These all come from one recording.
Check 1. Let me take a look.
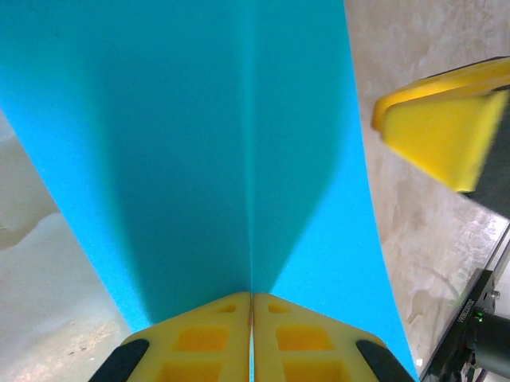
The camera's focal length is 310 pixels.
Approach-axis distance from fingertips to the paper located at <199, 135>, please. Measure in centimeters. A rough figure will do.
5 cm
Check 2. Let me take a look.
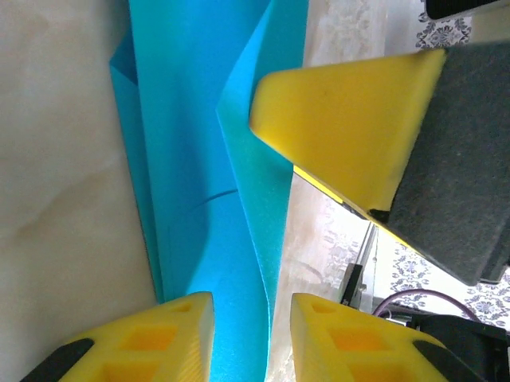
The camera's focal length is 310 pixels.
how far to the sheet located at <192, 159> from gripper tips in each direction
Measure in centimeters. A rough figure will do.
2 cm left / 4 cm up / 1 cm forward
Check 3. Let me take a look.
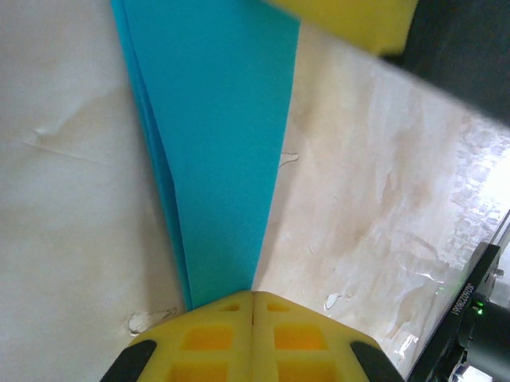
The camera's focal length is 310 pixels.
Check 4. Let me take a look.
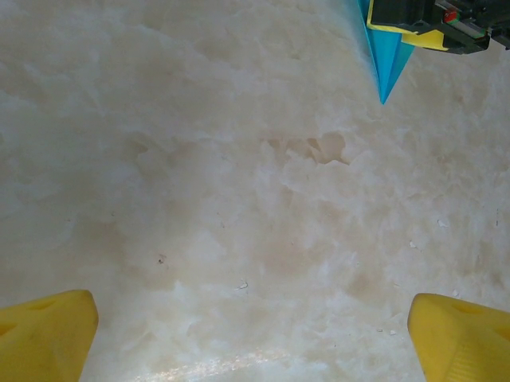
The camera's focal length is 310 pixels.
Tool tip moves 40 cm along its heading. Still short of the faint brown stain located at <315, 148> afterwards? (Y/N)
N
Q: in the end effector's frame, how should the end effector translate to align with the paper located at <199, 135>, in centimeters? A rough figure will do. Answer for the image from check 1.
2 cm left / 4 cm up
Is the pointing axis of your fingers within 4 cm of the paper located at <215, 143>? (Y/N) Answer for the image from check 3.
N
